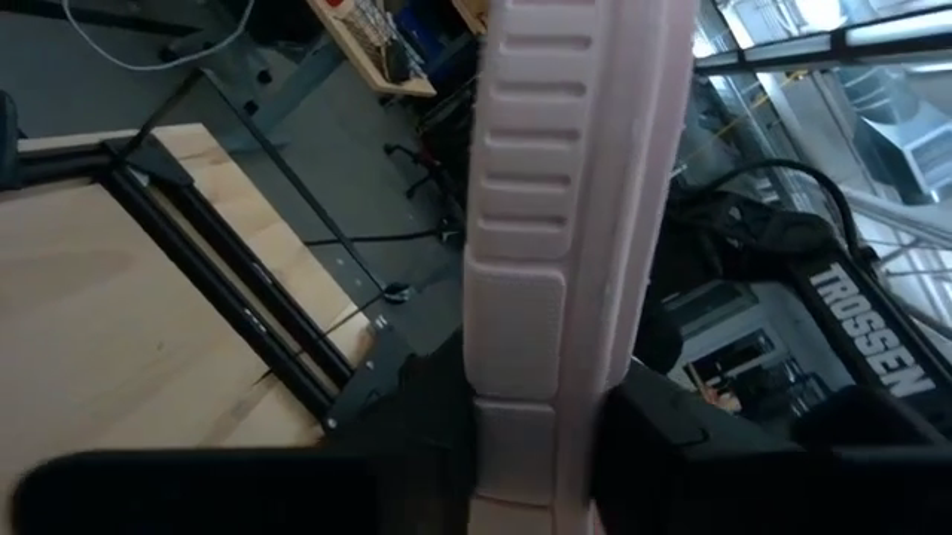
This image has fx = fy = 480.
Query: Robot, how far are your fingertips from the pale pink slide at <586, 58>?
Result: 2.6 inches
